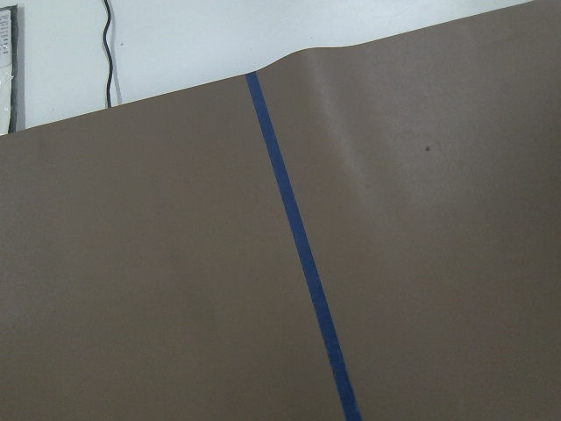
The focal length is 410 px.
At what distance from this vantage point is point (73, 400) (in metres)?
0.287

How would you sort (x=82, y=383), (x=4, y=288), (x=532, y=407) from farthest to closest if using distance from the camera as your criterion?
1. (x=4, y=288)
2. (x=82, y=383)
3. (x=532, y=407)

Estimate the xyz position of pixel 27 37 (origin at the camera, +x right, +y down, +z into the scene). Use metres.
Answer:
(-0.316, -0.219, 0.506)

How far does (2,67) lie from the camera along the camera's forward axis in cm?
48.7

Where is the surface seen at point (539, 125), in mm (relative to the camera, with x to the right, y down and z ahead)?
(215, -72, 338)

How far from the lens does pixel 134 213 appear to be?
331 mm

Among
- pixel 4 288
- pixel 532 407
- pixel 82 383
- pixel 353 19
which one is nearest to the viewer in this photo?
pixel 532 407

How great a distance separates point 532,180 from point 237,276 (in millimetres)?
245

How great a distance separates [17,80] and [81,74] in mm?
79

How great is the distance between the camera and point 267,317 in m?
0.299

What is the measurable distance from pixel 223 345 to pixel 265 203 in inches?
4.39

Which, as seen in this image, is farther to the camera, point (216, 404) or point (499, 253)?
point (499, 253)

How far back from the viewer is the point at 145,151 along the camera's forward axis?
34.9 centimetres

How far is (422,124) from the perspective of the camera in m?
0.343

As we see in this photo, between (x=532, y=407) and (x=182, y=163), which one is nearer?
(x=532, y=407)

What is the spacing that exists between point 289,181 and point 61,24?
1.295ft

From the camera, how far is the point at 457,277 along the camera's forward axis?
301mm

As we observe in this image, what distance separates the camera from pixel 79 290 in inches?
12.32

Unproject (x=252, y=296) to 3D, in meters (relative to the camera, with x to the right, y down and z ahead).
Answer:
(-0.022, 0.062, 0.304)

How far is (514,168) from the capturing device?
32.6 centimetres

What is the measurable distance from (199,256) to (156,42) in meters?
0.306

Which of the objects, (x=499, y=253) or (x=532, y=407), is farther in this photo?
(x=499, y=253)

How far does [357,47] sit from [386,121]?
0.080m
